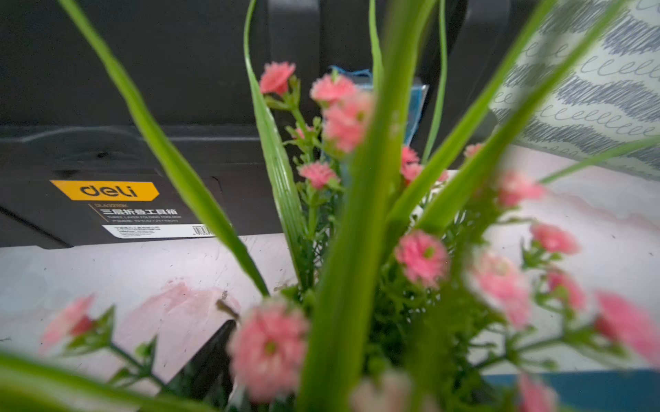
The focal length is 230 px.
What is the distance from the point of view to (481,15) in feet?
0.27

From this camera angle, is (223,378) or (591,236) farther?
(591,236)

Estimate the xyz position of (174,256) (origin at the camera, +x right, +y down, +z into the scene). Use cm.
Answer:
(-12.4, 4.2, 18.8)

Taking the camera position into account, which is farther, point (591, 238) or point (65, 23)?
point (591, 238)

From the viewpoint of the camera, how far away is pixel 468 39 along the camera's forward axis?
0.09 metres

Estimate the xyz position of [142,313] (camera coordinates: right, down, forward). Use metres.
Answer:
(-0.130, 0.075, 0.164)

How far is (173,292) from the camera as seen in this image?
173 millimetres

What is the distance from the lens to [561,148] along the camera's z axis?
336 mm

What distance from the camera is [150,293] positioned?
17.1 cm

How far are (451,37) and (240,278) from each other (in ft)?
0.62

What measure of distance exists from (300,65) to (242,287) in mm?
154

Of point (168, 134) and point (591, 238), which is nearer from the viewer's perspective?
point (168, 134)

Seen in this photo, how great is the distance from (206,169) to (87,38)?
59 mm

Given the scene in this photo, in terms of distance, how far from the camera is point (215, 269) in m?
0.18

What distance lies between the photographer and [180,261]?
0.19 m

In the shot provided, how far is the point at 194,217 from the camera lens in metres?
0.16

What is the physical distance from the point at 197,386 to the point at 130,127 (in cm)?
10.0
